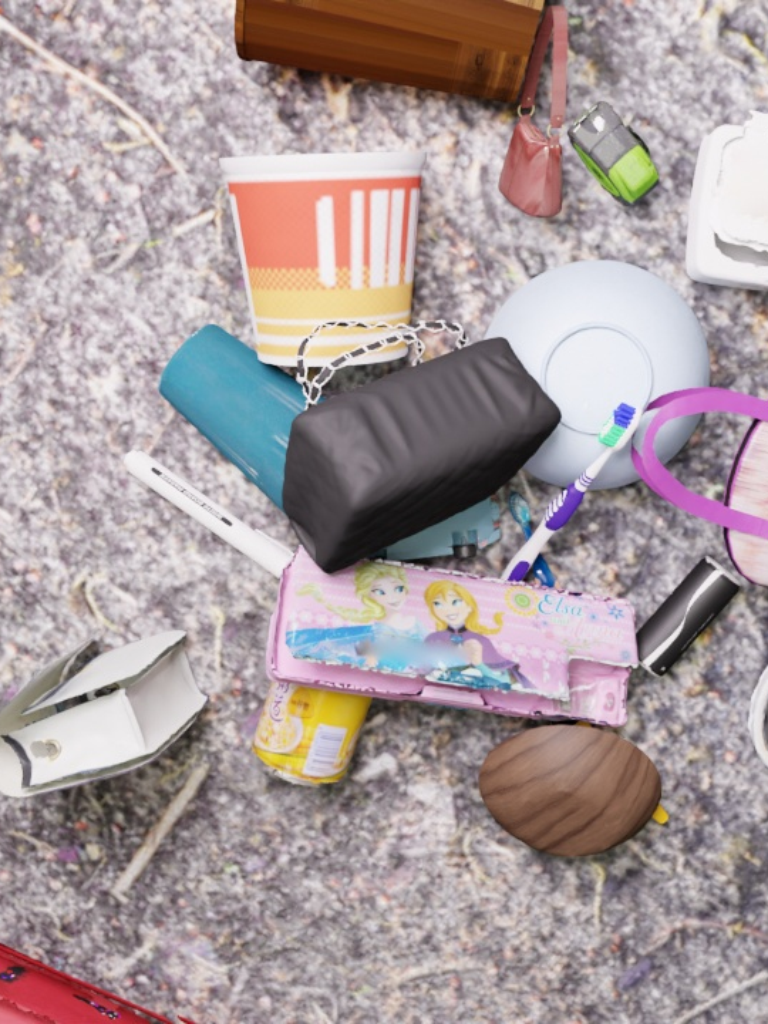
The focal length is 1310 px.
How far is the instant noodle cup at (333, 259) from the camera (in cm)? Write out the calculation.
Opposite edges: (320, 154), (320, 366)
Real span ≈ 13.1 cm
Apparent span = 366 - 154 = 212 px
Depth = focal length · real span / apparent span = 1310 · 13.1 / 212 = 80.9 cm
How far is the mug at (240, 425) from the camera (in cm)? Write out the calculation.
Opposite edges: (162, 371), (283, 485)
Real span ≈ 10.7 cm
Apparent span = √((283 - 162)² + (485 - 371)²) = 166 px
Depth = focal length · real span / apparent span = 1310 · 10.7 / 166 = 84.4 cm
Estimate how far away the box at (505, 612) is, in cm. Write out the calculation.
Opposite edges: (270, 621), (632, 668)
Real span ≈ 22.5 cm
Apparent span = √((632 - 270)² + (668 - 621)²) = 365 px
Depth = focal length · real span / apparent span = 1310 · 22.5 / 365 = 80.8 cm
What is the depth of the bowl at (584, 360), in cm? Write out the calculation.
Opposite edges: (525, 469), (706, 340)
Real span ≈ 13.9 cm
Apparent span = √((706 - 525)² + (469 - 340)²) = 222 px
Depth = focal length · real span / apparent span = 1310 · 13.9 / 222 = 82.0 cm
